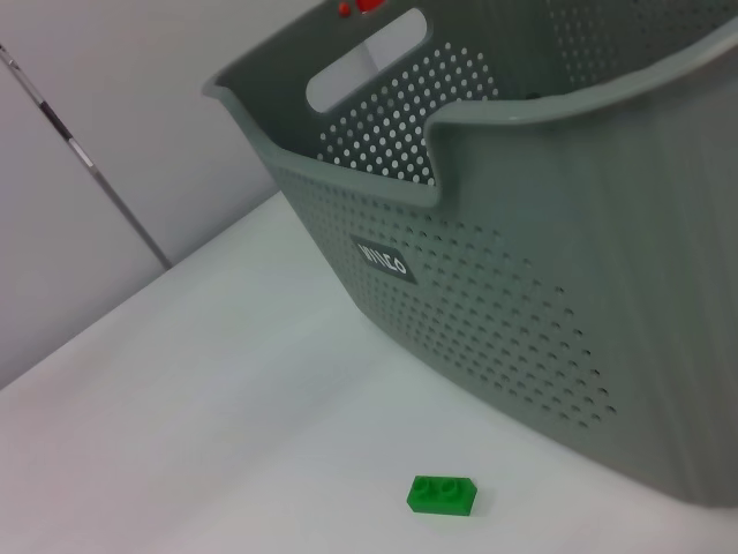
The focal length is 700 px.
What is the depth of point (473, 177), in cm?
22.5
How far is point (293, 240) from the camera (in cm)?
67.8
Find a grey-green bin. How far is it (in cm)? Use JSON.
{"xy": [559, 225], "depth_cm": 21.2}
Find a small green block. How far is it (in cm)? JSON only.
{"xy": [434, 495], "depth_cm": 34.3}
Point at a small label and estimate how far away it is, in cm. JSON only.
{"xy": [385, 259], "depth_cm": 34.7}
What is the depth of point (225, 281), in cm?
67.8
